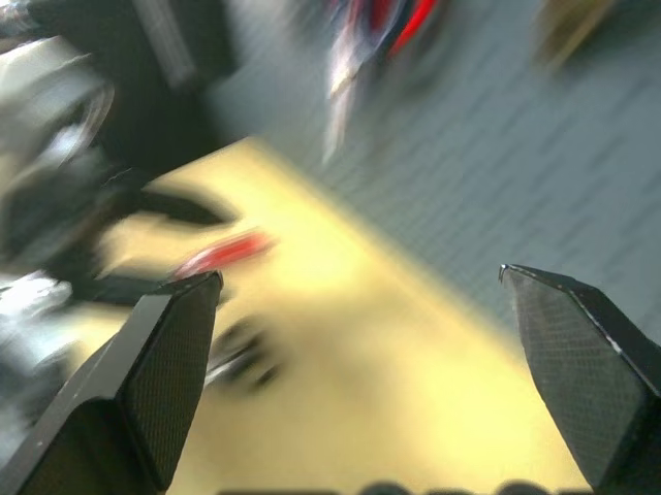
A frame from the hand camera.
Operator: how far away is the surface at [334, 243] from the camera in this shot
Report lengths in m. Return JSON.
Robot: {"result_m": 0.400}
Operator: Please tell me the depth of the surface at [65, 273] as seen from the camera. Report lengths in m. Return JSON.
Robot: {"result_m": 0.184}
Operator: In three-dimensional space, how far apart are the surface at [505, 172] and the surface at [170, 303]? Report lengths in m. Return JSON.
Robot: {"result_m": 0.226}
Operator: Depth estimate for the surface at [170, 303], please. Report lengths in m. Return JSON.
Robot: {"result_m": 0.079}
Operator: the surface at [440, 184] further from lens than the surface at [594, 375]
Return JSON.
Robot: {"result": true}
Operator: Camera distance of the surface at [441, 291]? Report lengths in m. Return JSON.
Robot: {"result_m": 0.337}
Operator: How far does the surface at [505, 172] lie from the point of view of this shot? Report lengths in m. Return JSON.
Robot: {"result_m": 0.248}
